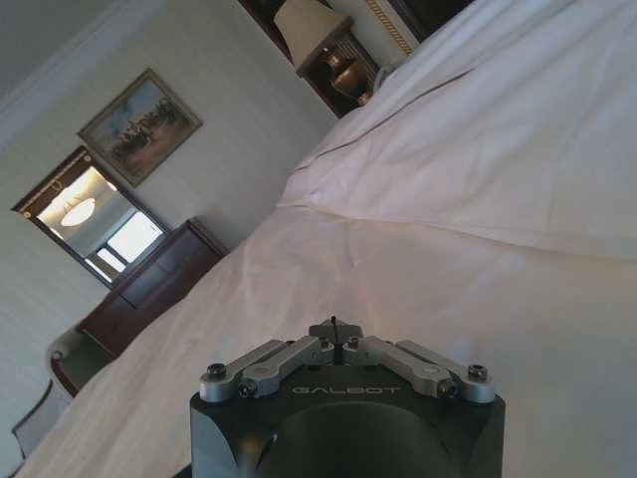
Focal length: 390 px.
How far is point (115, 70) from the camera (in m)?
3.09
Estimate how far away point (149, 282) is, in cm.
288.6
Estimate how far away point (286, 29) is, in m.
2.13
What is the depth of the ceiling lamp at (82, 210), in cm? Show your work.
True size ≈ 31.2 cm
Edge pixels: (63, 226), (94, 202)
Size in pixels = √((94 − 63)² + (226 − 202)²) = 39 px
Distance from the camera = focal length × true size / size in pixels = 390 × 31.2 / 39 = 312.0 cm
